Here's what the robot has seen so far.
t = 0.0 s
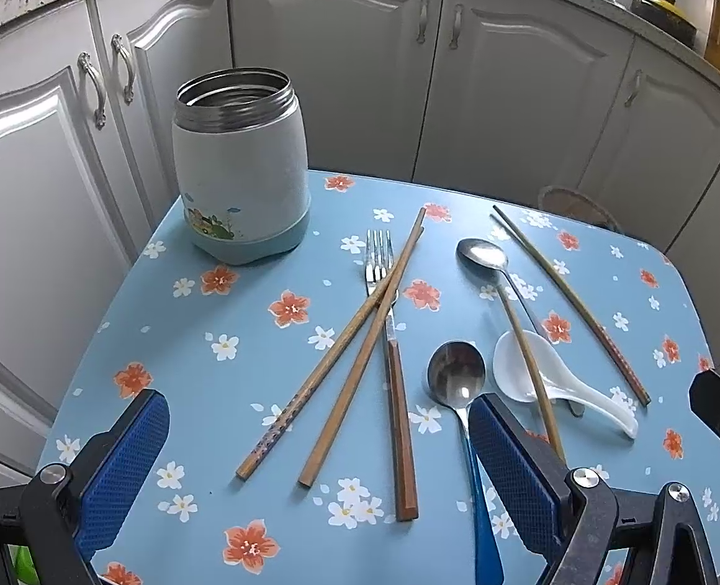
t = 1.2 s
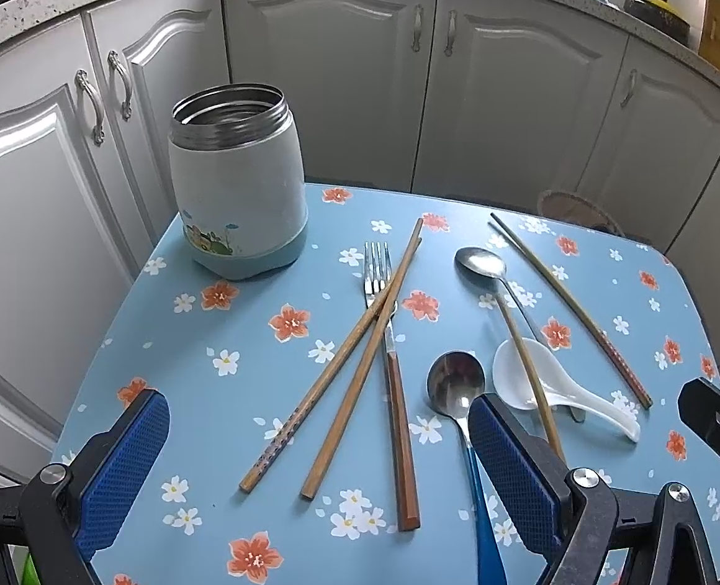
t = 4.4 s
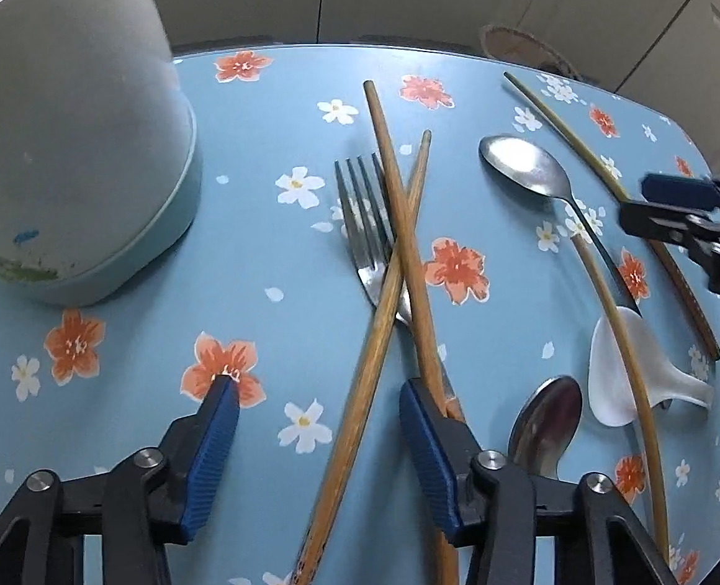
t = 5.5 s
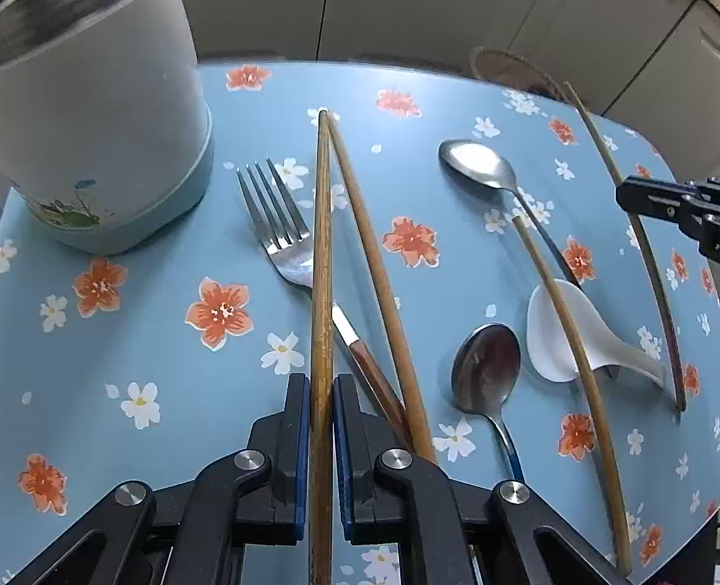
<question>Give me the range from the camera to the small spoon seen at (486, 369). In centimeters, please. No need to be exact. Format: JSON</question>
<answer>{"answer_cm": 16}</answer>
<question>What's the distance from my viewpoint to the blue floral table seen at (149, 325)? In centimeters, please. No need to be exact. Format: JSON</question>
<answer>{"answer_cm": 15}</answer>
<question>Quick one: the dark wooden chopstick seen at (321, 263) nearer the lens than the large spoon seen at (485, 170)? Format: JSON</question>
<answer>{"answer": true}</answer>
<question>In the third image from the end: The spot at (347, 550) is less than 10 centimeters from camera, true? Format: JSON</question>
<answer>{"answer": false}</answer>
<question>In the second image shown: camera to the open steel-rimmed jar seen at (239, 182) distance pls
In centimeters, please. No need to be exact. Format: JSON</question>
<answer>{"answer_cm": 23}</answer>
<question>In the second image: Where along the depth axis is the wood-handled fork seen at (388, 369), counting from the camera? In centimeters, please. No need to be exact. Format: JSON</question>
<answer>{"answer_cm": 25}</answer>
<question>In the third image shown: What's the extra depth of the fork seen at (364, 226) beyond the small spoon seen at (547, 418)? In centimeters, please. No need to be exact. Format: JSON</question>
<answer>{"answer_cm": 3}</answer>
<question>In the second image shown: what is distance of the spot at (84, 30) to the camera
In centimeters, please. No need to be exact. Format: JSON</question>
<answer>{"answer_cm": 29}</answer>
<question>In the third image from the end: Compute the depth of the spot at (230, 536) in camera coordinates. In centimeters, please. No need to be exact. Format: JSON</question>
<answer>{"answer_cm": 17}</answer>
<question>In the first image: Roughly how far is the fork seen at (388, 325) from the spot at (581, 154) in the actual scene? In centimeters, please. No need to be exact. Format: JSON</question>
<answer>{"answer_cm": 88}</answer>
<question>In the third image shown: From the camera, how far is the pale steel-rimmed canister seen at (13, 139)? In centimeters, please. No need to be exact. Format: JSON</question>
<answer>{"answer_cm": 5}</answer>
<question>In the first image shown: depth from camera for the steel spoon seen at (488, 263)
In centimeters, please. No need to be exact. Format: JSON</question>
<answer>{"answer_cm": 30}</answer>
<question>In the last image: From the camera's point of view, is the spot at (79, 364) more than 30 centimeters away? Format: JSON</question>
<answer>{"answer": false}</answer>
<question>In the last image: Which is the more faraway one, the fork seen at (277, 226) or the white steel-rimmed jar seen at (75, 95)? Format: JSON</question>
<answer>{"answer": "fork"}</answer>
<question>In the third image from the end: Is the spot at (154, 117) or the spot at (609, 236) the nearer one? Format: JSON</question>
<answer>{"answer": "spot at (609, 236)"}</answer>
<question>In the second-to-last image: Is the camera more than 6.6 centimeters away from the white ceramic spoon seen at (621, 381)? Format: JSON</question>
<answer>{"answer": true}</answer>
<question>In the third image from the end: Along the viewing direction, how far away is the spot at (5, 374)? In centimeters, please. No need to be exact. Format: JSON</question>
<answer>{"answer_cm": 27}</answer>
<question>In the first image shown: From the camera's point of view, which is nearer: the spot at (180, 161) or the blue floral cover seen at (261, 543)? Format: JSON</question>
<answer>{"answer": "blue floral cover seen at (261, 543)"}</answer>
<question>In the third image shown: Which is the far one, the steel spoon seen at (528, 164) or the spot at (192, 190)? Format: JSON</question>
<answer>{"answer": "steel spoon seen at (528, 164)"}</answer>
